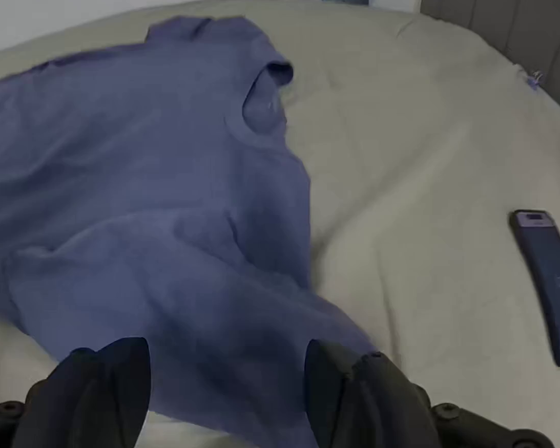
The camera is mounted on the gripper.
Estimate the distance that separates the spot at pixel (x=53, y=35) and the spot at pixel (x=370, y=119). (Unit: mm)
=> 1108 millimeters
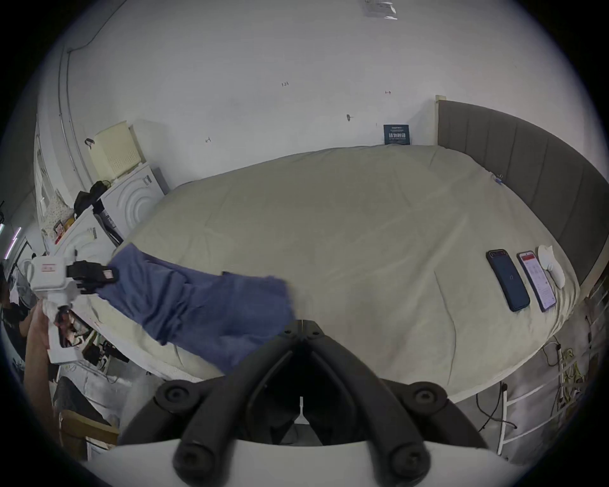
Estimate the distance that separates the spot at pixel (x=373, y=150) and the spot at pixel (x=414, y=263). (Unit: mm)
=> 796 millimeters
